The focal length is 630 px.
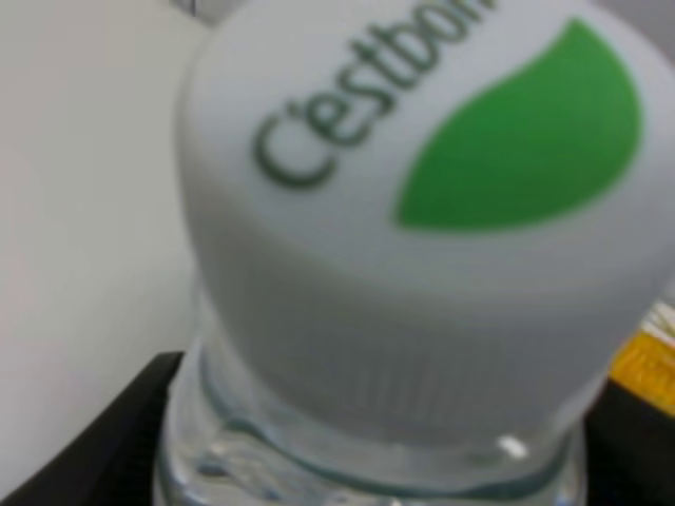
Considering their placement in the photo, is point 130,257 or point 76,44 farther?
point 76,44

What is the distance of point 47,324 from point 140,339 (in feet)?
0.092

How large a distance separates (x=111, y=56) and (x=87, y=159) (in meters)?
0.086

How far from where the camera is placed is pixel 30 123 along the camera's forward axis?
0.263m

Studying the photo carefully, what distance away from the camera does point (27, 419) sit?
0.176 metres

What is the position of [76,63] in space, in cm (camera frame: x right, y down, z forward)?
(-12.3, -9.2, 30.4)

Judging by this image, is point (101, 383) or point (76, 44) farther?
point (76, 44)

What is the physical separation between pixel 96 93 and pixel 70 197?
7.4 centimetres

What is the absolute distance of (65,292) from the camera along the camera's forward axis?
0.209 meters

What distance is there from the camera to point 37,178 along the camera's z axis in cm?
24.2

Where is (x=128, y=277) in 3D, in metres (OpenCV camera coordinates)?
(-0.072, 0.007, 0.220)

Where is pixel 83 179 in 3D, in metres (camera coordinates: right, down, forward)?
(-0.098, -0.030, 0.249)

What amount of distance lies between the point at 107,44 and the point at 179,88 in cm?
4.8

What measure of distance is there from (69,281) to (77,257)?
11mm

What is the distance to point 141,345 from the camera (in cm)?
20.3

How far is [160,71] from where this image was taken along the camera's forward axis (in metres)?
0.320

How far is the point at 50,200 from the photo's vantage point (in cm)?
23.6

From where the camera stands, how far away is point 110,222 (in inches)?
9.30

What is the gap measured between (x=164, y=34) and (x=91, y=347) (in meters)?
0.214

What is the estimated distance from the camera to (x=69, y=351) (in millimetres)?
195
